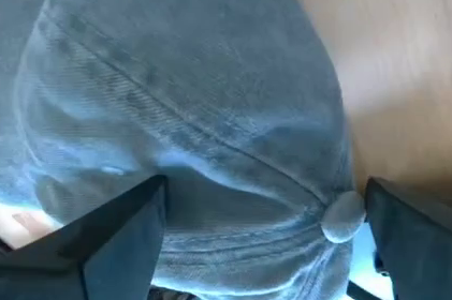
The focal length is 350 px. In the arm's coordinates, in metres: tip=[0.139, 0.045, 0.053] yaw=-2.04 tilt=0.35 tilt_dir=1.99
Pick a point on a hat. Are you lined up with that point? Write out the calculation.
Hat: at (131, 68)
Spot straight below the gripper: (268, 204)
Gap right in the picture ≈ -0.044 m
Gap up in the picture ≈ 0.037 m
Picture right, in the arm's axes = (cos(yaw), sin(yaw)) = (cos(-2.04), sin(-2.04)) = (-0.452, -0.892)
Picture up, in the arm's axes = (-sin(yaw), cos(yaw)) = (0.892, -0.452)
Move = gap right × picture right + gap up × picture up = -0.044 × (-0.452, -0.892) + 0.037 × (0.892, -0.452) = (0.053, 0.023) m
New position = tip + move = (0.139, 0.045) + (0.053, 0.023) = (0.192, 0.068) m
Distance to move = √(0.053² + 0.023²) = 0.058 m
Lined up (within 0.02 m)? 0.058 ≥ 0.02, so no
